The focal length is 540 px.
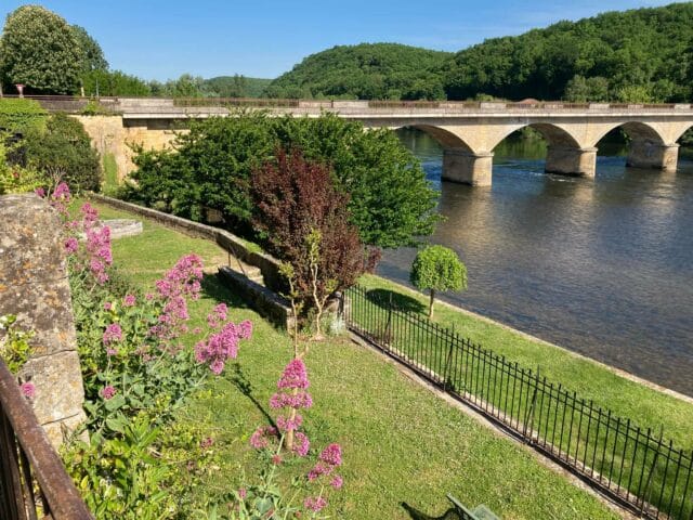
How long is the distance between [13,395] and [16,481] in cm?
27

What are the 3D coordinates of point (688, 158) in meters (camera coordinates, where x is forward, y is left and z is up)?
(60.66, -38.07, 11.28)

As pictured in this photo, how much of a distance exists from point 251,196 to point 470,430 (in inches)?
278

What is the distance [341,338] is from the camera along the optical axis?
11344 mm

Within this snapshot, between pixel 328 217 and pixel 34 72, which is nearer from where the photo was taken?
pixel 328 217

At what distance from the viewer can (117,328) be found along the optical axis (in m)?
4.50

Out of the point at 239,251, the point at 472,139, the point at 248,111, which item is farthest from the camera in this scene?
the point at 472,139

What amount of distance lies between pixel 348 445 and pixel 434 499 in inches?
53.2

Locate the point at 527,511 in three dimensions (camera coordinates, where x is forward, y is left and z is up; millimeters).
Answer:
(6418, -2138, -2968)

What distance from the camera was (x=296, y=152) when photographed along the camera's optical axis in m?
13.0

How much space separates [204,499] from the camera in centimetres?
393

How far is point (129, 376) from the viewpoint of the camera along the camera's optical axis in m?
4.62

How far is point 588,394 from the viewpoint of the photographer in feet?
35.0

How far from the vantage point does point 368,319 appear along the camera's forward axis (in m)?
13.3

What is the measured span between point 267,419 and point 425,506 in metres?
2.46

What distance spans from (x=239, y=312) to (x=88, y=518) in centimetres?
1075

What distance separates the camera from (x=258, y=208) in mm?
12555

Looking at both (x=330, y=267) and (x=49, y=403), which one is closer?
(x=49, y=403)

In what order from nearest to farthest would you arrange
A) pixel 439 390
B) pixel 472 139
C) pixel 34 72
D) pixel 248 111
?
pixel 439 390 → pixel 248 111 → pixel 472 139 → pixel 34 72

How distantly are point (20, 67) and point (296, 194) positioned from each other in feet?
171

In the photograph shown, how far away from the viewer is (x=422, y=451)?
736cm

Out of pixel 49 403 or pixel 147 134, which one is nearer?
pixel 49 403

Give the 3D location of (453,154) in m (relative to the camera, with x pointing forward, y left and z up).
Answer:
(44.62, -8.74, 8.65)
